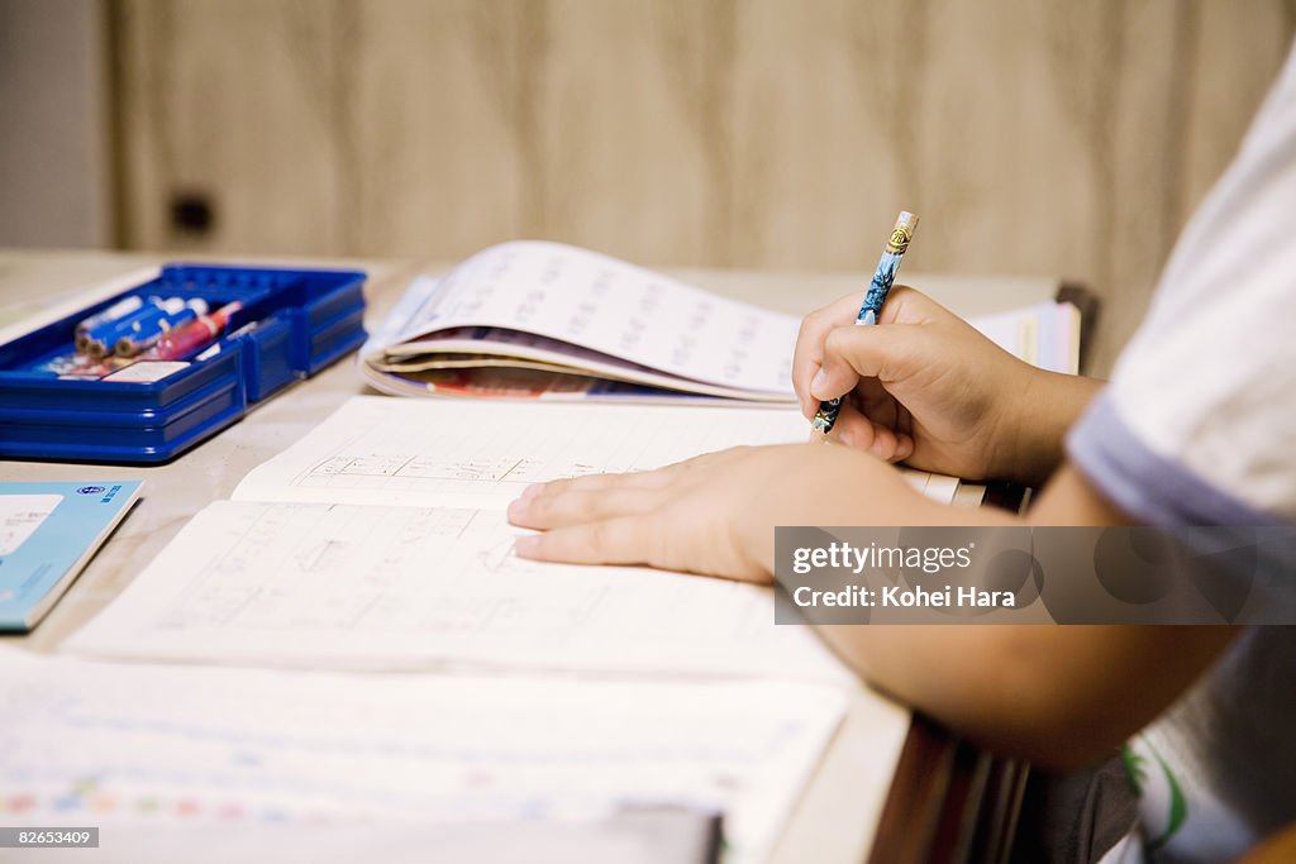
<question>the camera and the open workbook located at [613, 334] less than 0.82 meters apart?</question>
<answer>no</answer>
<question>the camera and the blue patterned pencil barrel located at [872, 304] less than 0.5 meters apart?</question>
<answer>no</answer>
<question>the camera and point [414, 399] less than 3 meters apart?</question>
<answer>yes</answer>
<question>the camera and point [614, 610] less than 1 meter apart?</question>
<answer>yes</answer>
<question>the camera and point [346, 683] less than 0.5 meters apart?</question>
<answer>no</answer>
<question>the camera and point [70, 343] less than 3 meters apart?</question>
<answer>yes</answer>
